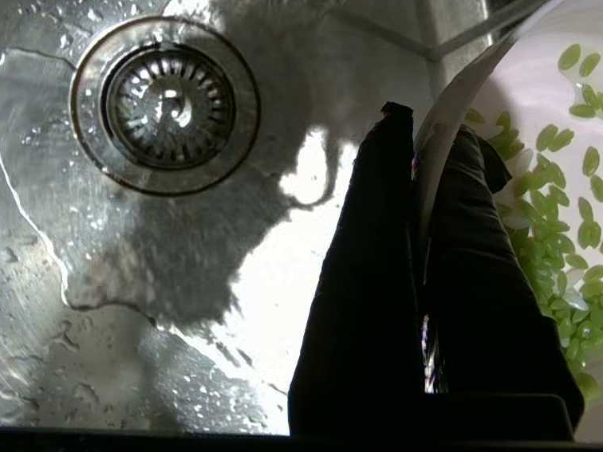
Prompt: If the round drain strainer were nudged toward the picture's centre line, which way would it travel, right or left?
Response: right

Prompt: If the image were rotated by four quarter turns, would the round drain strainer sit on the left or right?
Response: left

